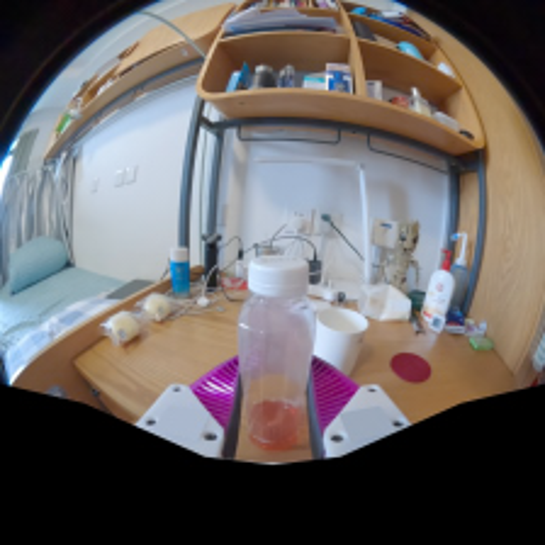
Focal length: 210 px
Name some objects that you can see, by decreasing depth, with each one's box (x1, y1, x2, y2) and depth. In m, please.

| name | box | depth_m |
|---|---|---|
| beige robot figurine | [372, 219, 418, 292] | 0.487 |
| blue bottle | [170, 248, 190, 297] | 0.460 |
| white tissue pack | [358, 285, 411, 321] | 0.457 |
| white pump bottle | [421, 251, 455, 324] | 0.404 |
| wrapped white bun | [144, 294, 173, 321] | 0.369 |
| dark red round coaster | [392, 353, 431, 382] | 0.287 |
| wrapped white bun | [107, 311, 141, 343] | 0.282 |
| white cup | [314, 307, 367, 375] | 0.250 |

